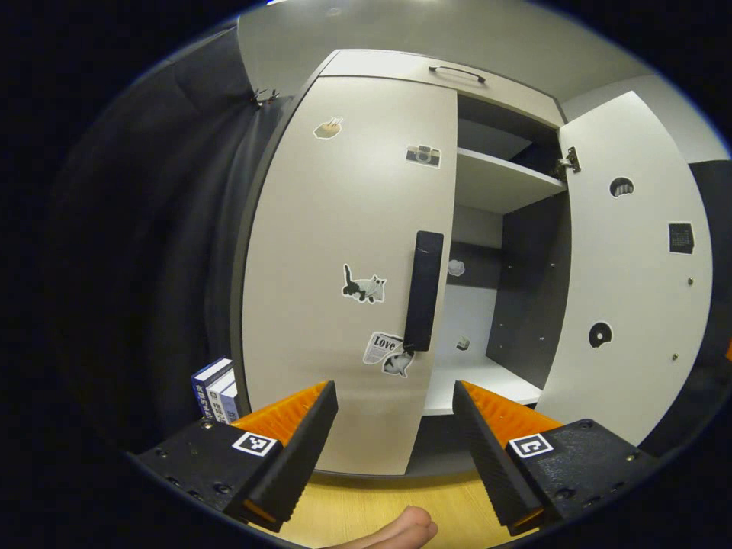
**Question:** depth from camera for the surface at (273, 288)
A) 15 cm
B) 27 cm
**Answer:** B

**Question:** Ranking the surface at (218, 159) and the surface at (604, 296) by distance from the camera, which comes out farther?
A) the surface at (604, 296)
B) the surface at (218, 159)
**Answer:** B

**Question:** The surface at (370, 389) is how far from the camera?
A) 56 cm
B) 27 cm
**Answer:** B

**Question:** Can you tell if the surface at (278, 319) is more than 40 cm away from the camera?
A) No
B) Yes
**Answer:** A

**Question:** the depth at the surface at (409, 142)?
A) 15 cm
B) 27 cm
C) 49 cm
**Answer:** B

